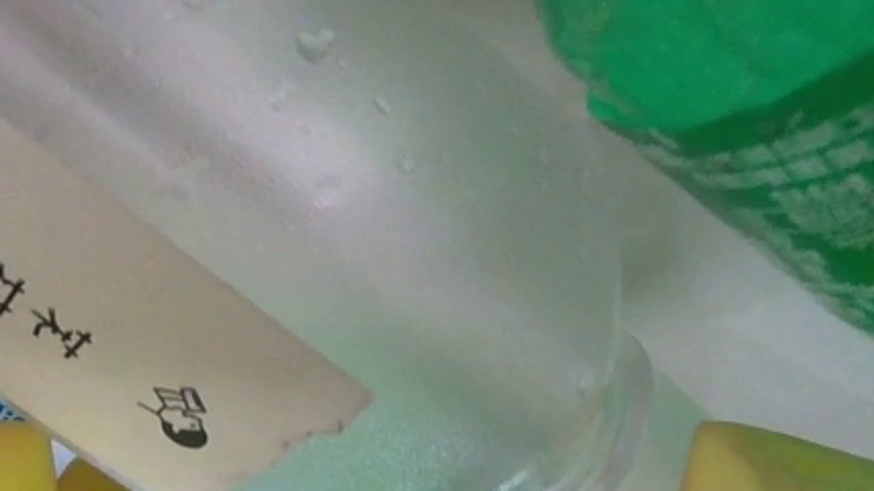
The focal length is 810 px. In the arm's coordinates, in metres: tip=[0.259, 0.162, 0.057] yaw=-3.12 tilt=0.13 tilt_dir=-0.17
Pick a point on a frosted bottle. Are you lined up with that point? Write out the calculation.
Frosted bottle: at (381, 193)
Where the gripper would land: (367, 459)
Gap right in the picture ~ 0.002 m
Gap up in the picture ~ 0.039 m
Picture right, in the arm's axes = (cos(yaw), sin(yaw)) = (cos(-3.12), sin(-3.12)) = (-1.000, -0.022)
Picture up, in the arm's axes = (-sin(yaw), cos(yaw)) = (0.022, -1.000)
Move = gap right * picture right + gap up * picture up = 0.002 * (-1.000, -0.022) + 0.039 * (0.022, -1.000) = (-0.001, -0.039) m
Target = tip + move = (0.259, 0.162) + (-0.001, -0.039) = (0.258, 0.123) m
Length of the move = sqrt((-0.001)**2 + (-0.039)**2) = 0.039 m
Lined up (within 0.02 m)? 0.039 >= 0.02, so no
